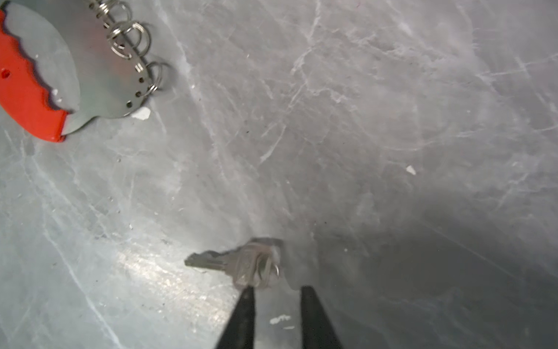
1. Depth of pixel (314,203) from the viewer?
6.0 inches
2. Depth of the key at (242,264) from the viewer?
5.8 inches
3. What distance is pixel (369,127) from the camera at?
6.2 inches
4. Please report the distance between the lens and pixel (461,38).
6.4 inches
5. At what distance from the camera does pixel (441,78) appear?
6.3 inches
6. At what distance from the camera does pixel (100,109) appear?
6.3 inches
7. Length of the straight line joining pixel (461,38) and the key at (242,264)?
7.8 inches
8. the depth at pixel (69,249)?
6.0 inches
